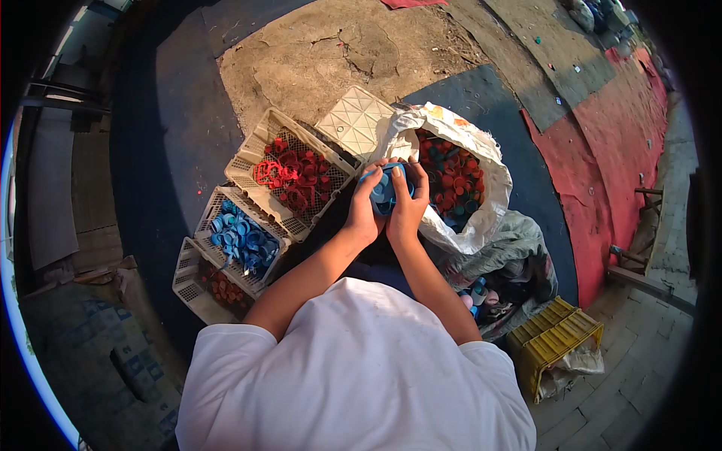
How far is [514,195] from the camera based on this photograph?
4.476 feet

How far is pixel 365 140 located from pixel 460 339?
3.236 feet

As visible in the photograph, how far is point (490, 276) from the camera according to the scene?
71.7 centimetres

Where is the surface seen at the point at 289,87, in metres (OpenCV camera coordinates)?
(-0.454, -0.986, 1.370)

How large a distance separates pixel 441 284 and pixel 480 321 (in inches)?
25.94

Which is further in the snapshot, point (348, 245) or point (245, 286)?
point (245, 286)

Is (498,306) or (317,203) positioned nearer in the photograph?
(498,306)

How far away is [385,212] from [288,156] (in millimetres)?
726

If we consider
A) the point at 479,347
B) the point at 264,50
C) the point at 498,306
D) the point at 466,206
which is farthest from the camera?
the point at 264,50

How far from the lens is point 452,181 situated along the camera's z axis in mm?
653

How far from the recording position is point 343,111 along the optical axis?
1.063 metres

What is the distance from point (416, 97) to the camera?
1339mm

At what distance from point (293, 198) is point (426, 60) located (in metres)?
1.384

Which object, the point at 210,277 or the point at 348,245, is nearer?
the point at 348,245

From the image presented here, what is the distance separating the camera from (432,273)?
0.390 metres

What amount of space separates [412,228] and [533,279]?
0.689 meters

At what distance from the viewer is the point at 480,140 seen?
488 mm

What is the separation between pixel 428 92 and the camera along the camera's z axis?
131.1 centimetres

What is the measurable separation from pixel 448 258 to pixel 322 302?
479 millimetres

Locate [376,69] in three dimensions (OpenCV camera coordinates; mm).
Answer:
(163, -1116, 1353)

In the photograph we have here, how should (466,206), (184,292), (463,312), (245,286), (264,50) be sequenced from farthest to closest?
(264,50)
(184,292)
(245,286)
(466,206)
(463,312)

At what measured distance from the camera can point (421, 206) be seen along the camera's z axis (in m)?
0.391

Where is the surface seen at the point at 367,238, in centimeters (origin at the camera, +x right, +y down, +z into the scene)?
(2.5, 2.1, 40.9)
